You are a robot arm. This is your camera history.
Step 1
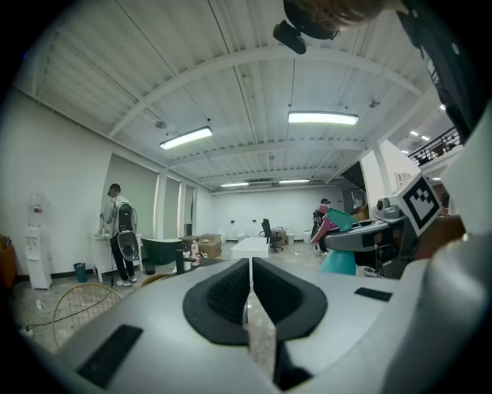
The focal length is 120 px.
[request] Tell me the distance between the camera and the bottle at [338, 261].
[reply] Approximately 0.14 m.
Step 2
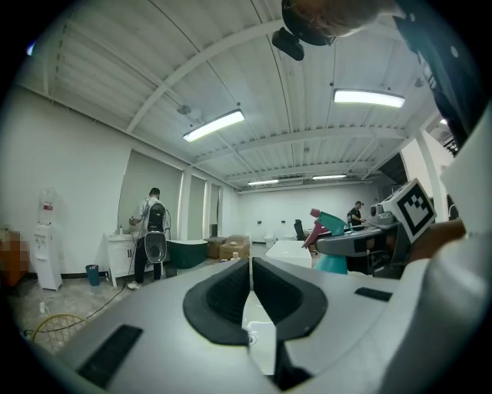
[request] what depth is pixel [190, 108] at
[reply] About 1.21 m.
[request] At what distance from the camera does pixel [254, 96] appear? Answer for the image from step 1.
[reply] Maybe 1.39 m.
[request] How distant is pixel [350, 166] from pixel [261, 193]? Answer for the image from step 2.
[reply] 3.48 m or so.
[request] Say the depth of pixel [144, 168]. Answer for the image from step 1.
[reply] It's 2.59 m away.
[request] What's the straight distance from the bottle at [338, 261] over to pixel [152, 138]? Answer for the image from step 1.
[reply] 3.31 m
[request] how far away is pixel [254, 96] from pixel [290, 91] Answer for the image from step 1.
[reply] About 0.53 m apart.
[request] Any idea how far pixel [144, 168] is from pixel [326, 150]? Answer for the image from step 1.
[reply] The distance is about 5.05 m.
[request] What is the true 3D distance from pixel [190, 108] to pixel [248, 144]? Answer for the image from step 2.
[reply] Approximately 1.51 m.
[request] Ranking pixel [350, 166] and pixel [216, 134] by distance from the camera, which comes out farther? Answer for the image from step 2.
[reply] Pixel [350, 166] lies farther out.
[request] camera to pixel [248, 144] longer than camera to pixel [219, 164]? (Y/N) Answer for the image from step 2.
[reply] N
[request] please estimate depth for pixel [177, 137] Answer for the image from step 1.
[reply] Pixel [177, 137] sits about 1.77 m away.
